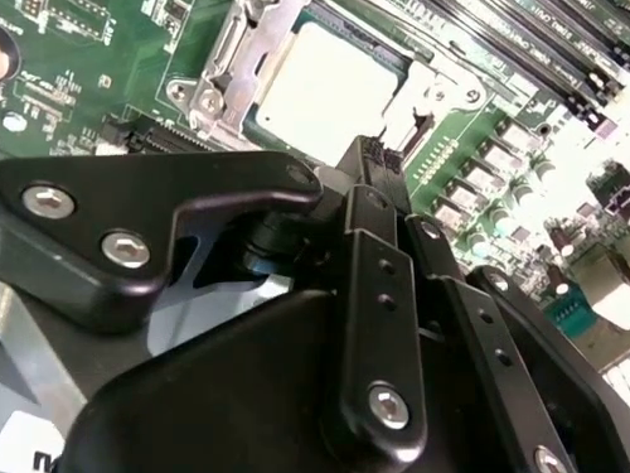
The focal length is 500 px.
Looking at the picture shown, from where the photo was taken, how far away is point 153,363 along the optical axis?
6.7 centimetres

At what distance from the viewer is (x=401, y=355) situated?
0.08 metres

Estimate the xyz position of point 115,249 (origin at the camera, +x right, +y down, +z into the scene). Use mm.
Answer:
(-29, 2, 74)

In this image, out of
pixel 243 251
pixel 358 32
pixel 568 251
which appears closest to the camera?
pixel 243 251

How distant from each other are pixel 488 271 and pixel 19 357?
0.354 feet

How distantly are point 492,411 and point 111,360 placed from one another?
0.06m

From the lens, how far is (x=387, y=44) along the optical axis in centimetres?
17.6

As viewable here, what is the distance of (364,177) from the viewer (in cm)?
14.7

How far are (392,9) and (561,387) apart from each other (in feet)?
0.43

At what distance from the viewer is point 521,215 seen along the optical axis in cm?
21.5

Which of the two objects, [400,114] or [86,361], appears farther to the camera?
[400,114]

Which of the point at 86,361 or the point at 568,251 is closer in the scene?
the point at 86,361

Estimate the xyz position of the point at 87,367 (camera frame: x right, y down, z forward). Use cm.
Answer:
(-3.1, 1.8, 6.9)

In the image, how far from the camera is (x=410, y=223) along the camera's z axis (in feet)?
0.44

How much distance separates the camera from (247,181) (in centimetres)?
10.8

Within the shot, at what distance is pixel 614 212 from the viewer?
19.9cm

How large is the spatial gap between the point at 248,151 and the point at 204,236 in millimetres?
28

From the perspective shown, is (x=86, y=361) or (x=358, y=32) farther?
(x=358, y=32)

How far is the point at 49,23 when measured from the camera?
183mm

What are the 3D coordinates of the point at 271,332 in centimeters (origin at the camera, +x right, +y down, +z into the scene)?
(-0.7, 1.5, 8.0)

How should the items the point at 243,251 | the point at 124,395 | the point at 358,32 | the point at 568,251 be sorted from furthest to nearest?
the point at 568,251 → the point at 358,32 → the point at 243,251 → the point at 124,395

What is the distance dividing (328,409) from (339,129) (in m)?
0.14

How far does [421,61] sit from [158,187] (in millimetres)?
120
